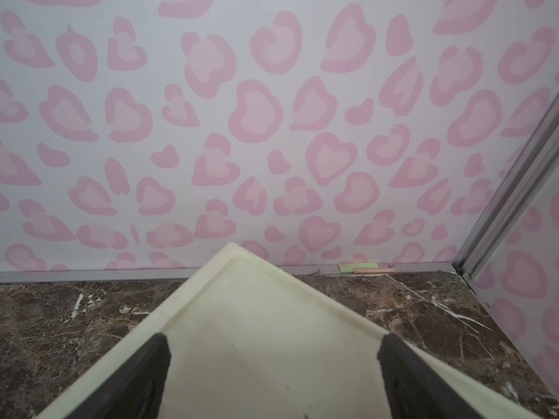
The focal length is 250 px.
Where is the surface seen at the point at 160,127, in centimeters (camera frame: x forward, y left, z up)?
(31.5, 15.4, 9.9)

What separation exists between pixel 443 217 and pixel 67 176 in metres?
0.591

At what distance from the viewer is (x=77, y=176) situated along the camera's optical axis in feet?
1.111

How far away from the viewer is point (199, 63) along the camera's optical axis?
282 millimetres

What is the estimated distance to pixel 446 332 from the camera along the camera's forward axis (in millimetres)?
363

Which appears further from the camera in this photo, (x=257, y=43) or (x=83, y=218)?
(x=83, y=218)

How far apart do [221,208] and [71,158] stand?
0.683 feet

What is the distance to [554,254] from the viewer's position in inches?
14.46

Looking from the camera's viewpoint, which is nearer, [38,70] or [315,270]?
[38,70]

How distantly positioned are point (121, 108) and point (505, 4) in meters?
0.452

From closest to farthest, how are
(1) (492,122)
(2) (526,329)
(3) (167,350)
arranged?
(3) (167,350) < (1) (492,122) < (2) (526,329)

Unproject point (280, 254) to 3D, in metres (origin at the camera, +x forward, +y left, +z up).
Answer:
(0.449, -0.001, -0.075)

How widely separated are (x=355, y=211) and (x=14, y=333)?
1.684 feet

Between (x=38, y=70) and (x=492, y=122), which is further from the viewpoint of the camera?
(x=492, y=122)

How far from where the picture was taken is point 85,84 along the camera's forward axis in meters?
0.283

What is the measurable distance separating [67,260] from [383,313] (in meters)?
0.527

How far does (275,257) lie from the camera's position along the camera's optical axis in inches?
17.81

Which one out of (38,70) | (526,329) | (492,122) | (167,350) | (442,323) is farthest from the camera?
(526,329)

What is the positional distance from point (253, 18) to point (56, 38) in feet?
0.698

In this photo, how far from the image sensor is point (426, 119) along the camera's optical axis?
338mm

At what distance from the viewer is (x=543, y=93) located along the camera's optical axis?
1.085 ft

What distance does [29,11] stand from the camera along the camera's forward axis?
0.244m

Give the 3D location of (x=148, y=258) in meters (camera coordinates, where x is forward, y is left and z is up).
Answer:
(0.428, 0.231, -0.080)
